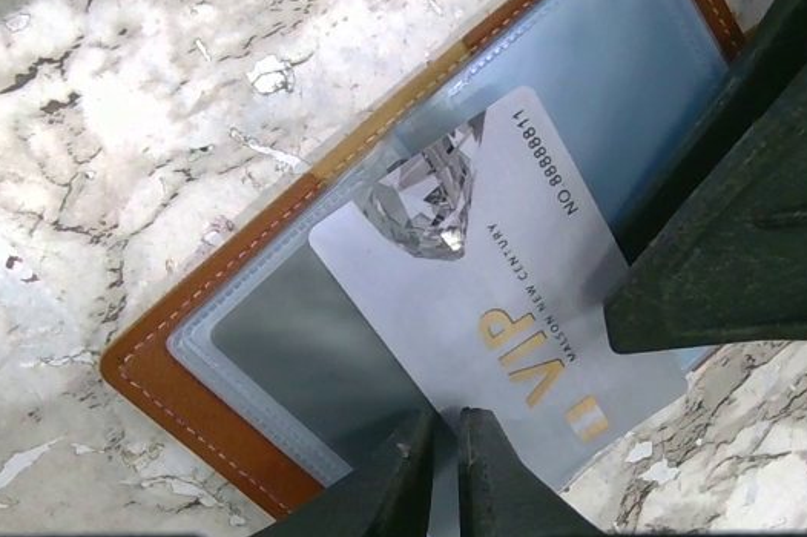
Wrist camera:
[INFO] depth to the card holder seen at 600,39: 14.8cm
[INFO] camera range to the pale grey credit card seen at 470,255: 14.3cm
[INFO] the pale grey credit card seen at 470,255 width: 5.6cm
